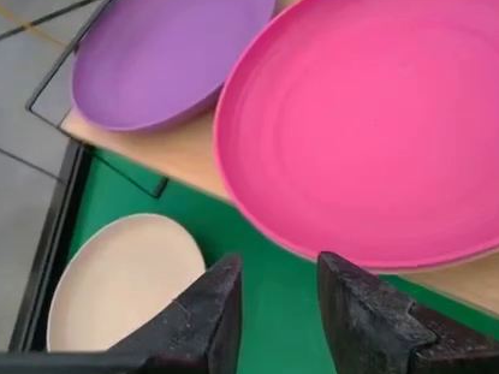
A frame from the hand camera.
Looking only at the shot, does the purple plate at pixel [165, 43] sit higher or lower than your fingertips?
Higher.
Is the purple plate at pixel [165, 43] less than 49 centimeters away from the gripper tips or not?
Yep.
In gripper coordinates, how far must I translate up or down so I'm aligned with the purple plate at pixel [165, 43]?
Up 7.1 centimeters.
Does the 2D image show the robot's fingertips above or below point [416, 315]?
Above.
